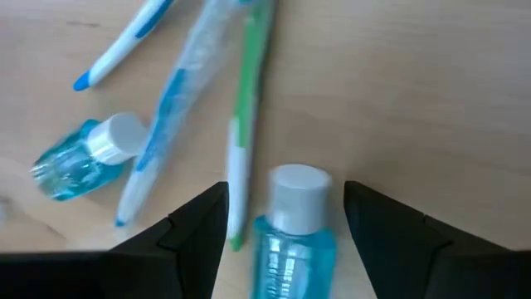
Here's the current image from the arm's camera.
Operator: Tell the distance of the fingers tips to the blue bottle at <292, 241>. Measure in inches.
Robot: Looks like 0.7 inches.
